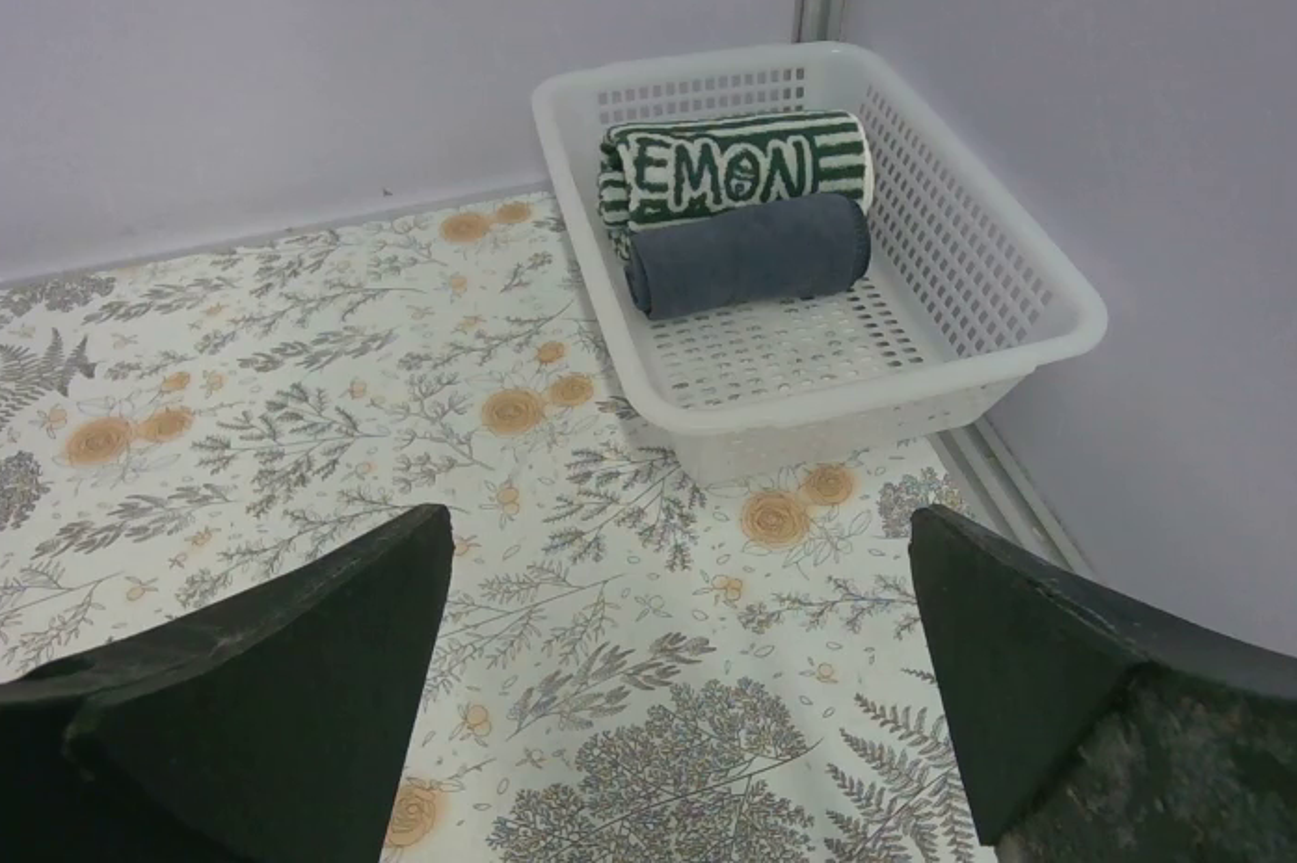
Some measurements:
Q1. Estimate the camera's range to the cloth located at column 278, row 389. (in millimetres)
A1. Depth: 533 mm.

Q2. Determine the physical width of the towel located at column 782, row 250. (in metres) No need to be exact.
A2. 0.06 m, roughly.

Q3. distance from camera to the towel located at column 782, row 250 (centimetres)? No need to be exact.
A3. About 54 cm from the camera.

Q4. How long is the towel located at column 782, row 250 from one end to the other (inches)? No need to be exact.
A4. Roughly 7 in.

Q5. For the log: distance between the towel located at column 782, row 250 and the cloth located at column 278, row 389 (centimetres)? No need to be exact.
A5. approx 35 cm

